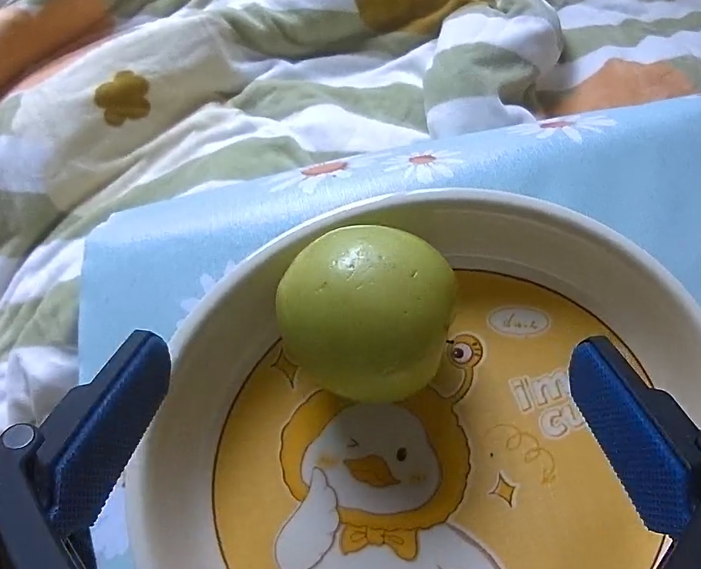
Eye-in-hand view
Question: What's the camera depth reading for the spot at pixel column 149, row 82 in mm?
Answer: 461mm

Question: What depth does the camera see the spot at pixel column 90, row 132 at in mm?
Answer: 444mm

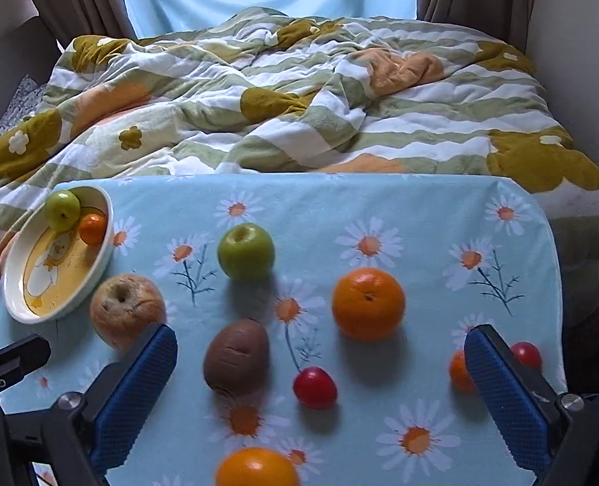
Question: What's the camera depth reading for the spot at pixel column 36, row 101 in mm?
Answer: 998mm

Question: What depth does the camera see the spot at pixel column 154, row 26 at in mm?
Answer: 1340mm

